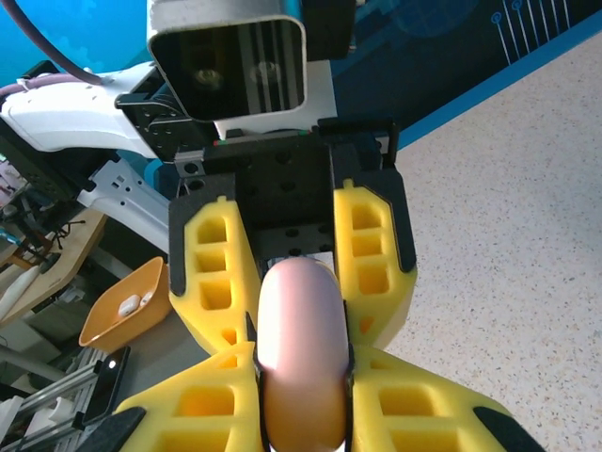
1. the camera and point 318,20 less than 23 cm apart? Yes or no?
yes
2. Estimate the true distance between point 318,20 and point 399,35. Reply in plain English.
I get 64.1 cm.
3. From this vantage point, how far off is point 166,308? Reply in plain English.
79.0 cm, roughly.
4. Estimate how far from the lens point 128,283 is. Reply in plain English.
Estimated at 91.2 cm.
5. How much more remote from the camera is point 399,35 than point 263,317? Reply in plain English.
by 58.4 cm
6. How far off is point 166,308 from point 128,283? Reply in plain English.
My estimate is 18.9 cm.
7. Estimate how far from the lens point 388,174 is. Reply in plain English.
13.8 cm.
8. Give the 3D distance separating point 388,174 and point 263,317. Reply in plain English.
I get 8.0 cm.
